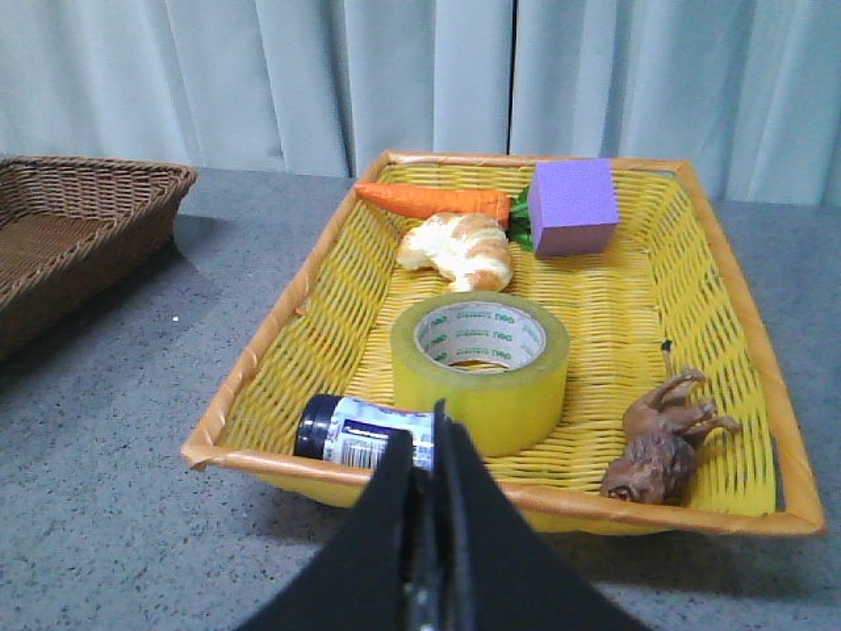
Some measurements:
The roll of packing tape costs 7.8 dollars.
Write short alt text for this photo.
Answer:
A dark gripper in front of a yellow woven basket holding a few assorted items on a speckled grey surface.
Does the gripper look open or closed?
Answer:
It looks closed
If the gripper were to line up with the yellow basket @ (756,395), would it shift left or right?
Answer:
Right
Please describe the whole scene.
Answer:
A yellow woven basket sits on a speckled grey surface and holds a roll of tape, a purple cube, a toy carrot, a croissant-like item, a small labelled cylinder and a brown octopus-like figure. Part of a brown woven basket shows on the left, and pale curtains hang behind. A dark, blurry gripper reaches in from the bottom.
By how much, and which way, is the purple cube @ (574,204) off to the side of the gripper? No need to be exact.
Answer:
Right by 12 cm
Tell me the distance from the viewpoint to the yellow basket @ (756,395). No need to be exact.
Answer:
34 cm
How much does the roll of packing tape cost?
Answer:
The roll of packing tape costs 7.8 dollars.
